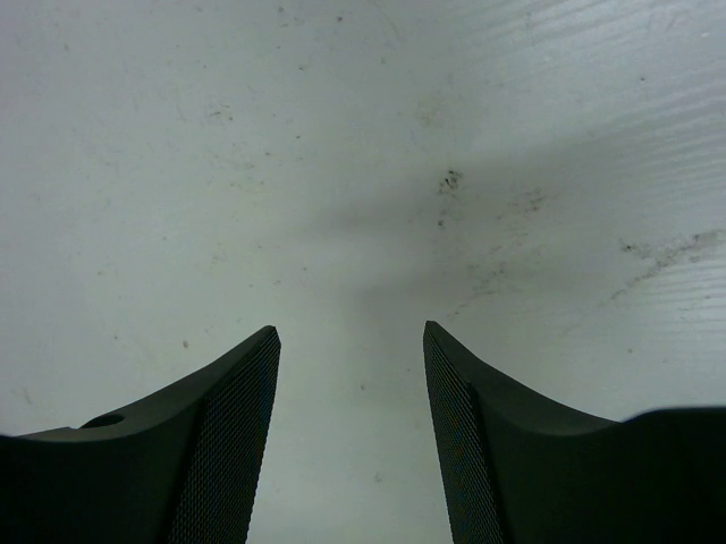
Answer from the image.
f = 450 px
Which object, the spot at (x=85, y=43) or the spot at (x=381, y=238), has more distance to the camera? the spot at (x=85, y=43)
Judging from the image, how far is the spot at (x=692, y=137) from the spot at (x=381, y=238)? ~0.115 meters
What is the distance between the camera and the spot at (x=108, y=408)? ~0.351 meters
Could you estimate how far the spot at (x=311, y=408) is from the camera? ~0.253 meters
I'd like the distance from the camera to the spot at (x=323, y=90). ~0.184 meters
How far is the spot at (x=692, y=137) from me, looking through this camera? ~0.139 meters
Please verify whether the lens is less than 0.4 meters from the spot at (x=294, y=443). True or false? true
